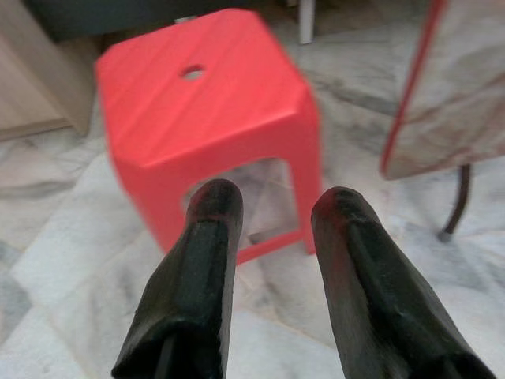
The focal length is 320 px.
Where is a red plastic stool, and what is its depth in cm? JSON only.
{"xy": [208, 118], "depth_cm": 39.0}
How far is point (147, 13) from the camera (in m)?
0.864
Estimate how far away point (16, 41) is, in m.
0.777
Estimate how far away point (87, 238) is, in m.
0.826
